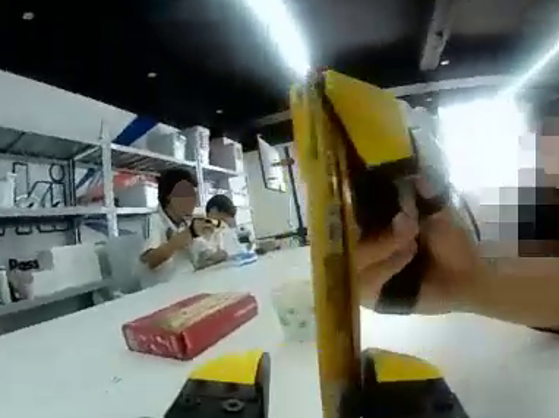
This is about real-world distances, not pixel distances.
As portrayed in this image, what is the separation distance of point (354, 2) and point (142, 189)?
105.00 inches

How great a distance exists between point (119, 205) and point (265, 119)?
293.1 centimetres

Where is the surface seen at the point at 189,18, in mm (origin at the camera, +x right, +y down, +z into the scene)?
(-830, -1608, 2202)

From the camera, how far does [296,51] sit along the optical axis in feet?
9.206

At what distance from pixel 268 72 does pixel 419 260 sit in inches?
144.33

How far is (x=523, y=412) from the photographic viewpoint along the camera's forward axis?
143 millimetres

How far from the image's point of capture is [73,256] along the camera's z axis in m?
1.891

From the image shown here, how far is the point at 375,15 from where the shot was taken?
252.0 centimetres

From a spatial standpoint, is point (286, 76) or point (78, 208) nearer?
point (78, 208)

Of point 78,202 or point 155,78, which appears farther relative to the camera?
point 155,78

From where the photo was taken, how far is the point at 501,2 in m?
1.954

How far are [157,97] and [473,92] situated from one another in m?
4.717

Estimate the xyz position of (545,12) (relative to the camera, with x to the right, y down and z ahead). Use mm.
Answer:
(2760, -2205, 1865)

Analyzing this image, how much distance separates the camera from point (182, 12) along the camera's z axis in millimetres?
2093

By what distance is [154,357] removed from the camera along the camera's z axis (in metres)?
0.433

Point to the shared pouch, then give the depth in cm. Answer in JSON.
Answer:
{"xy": [335, 294], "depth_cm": 8.8}

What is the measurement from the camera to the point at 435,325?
368mm

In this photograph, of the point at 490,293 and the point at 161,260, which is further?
the point at 161,260
